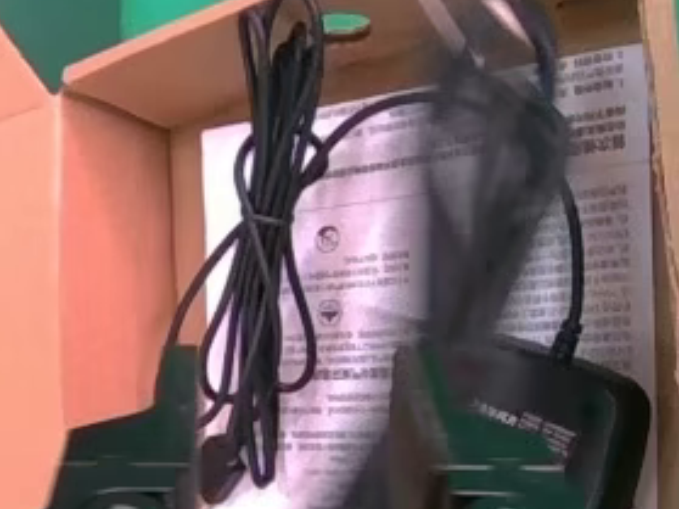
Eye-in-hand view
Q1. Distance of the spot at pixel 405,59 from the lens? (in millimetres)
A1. 307 millimetres

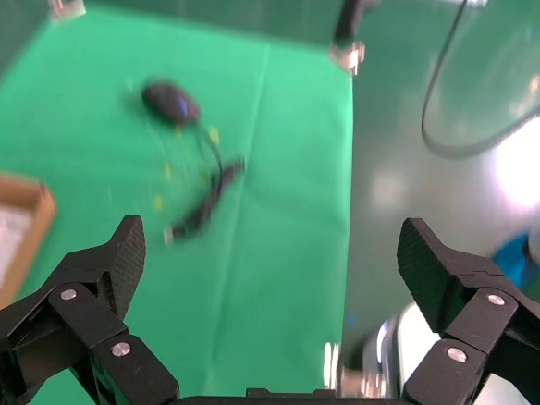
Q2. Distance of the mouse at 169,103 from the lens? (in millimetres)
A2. 594 millimetres

